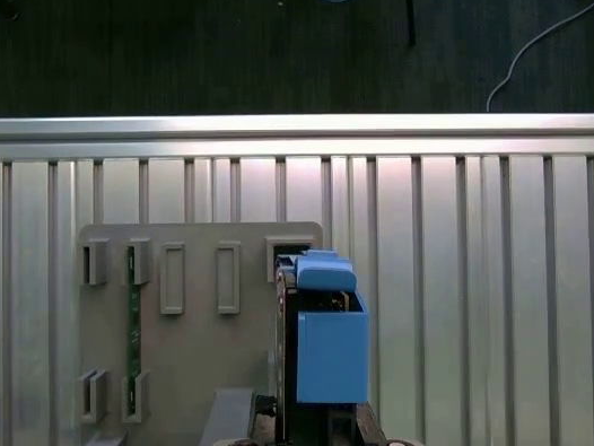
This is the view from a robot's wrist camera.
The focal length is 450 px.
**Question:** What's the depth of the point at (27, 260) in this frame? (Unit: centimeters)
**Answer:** 37.6 cm, roughly.

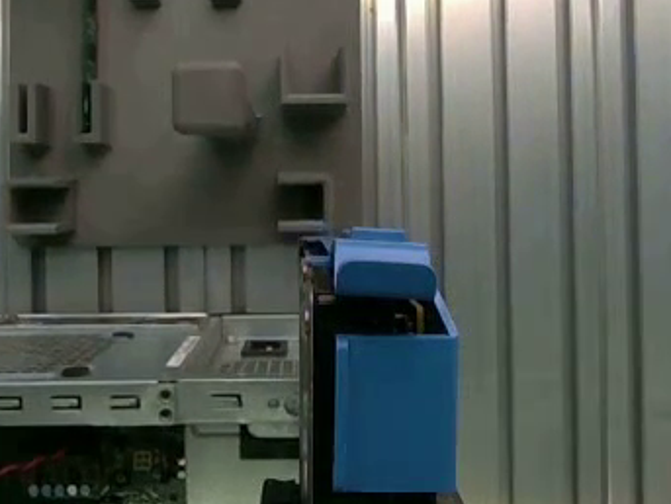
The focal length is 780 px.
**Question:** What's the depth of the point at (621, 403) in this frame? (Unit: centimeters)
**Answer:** 47.8 cm, roughly.

